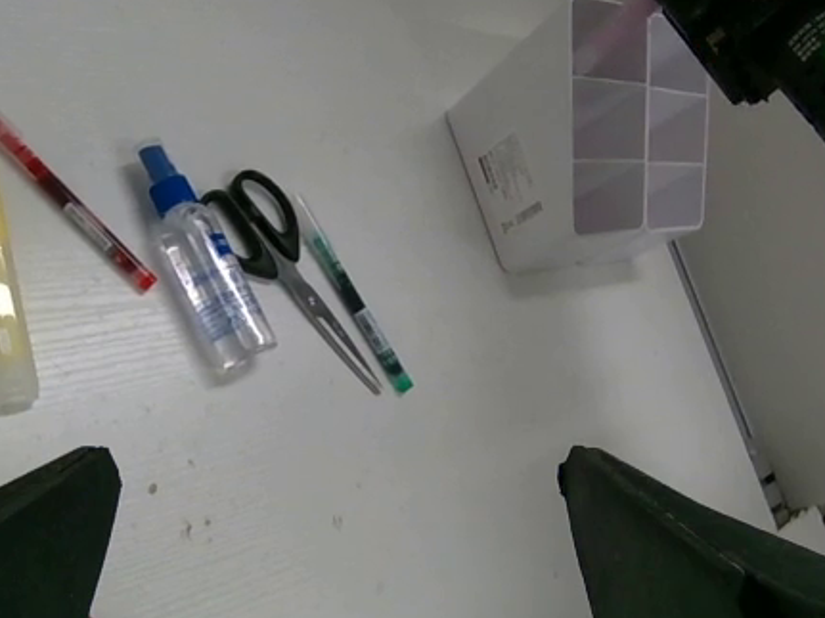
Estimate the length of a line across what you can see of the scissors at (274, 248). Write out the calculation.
Physical size ≈ 12.9 cm
Endpoints: (233, 180), (346, 365)
Size in pixels = √((346 − 233)² + (365 − 180)²) = 217 px
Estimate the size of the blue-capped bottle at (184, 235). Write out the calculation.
Physical size ≈ 12.6 cm
Endpoints: (141, 149), (246, 358)
Size in pixels = √((246 − 141)² + (358 − 149)²) = 234 px
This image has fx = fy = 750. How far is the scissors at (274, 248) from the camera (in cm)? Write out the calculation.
Depth = focal length × physical size ÷ size in pixels = 750 × 12.9 ÷ 217 = 44.6 cm
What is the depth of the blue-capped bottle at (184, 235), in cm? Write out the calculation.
Depth = focal length × physical size ÷ size in pixels = 750 × 12.6 ÷ 234 = 40.4 cm
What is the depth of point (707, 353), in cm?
72.1
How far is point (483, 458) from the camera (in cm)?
50.7
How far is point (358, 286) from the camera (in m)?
0.48
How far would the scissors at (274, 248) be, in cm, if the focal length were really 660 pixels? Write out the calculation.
Depth = focal length × physical size ÷ size in pixels = 660 × 12.9 ÷ 217 = 39.2 cm
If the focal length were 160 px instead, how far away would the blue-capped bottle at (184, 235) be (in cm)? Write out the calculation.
Depth = focal length × physical size ÷ size in pixels = 160 × 12.6 ÷ 234 = 8.6 cm
